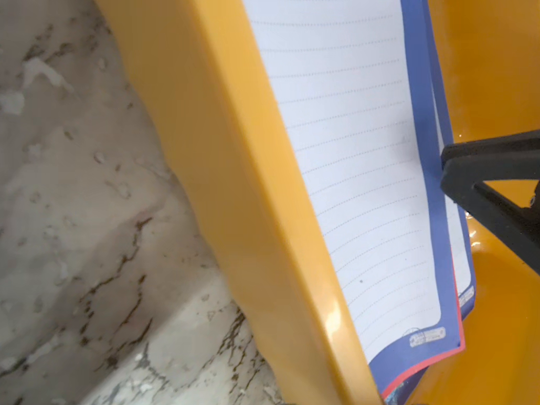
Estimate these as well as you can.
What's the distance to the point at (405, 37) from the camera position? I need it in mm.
168 mm
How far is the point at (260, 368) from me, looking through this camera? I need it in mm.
145 mm
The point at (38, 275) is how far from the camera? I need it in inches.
4.1 in
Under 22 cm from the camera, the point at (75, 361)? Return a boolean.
true
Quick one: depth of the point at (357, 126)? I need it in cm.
15.2 cm
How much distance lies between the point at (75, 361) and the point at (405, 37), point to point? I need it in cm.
17.7 cm
